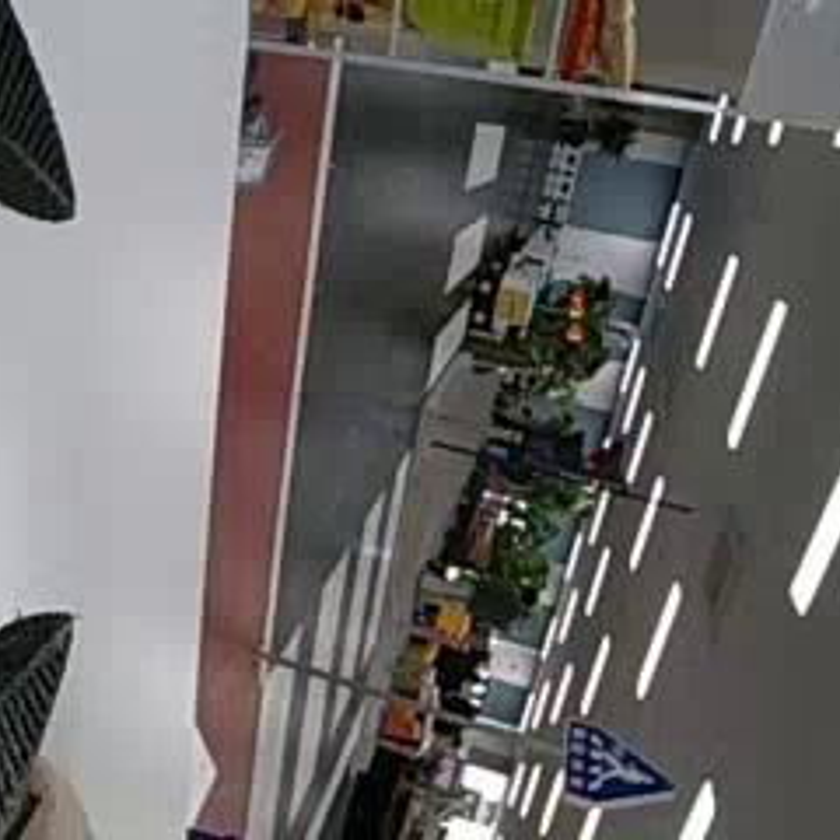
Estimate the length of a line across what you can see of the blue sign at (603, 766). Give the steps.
Real span: about 37.9 cm
Endpoints: (565, 766), (649, 766)
Apparent span = 649 - 565 = 84 px
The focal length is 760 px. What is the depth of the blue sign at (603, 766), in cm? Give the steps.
Depth = focal length * real span / apparent span = 760 * 37.9 / 84 = 342.9 cm
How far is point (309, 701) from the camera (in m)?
5.090
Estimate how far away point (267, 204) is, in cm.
262.4
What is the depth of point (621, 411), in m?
11.645
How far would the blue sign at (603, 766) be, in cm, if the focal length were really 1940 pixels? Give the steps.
Depth = focal length * real span / apparent span = 1940 * 37.9 / 84 = 875.3 cm
